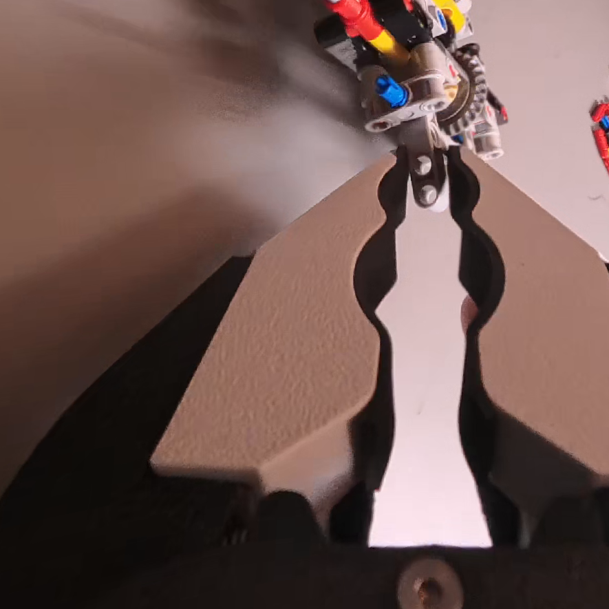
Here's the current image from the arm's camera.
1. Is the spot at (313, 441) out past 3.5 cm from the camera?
Yes.
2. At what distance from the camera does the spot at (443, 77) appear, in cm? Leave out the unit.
12.8
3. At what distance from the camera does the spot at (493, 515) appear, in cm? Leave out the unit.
18.5
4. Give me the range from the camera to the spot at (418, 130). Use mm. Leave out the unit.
134
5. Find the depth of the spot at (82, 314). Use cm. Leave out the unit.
13.3
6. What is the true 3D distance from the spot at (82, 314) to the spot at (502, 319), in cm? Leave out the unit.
9.1
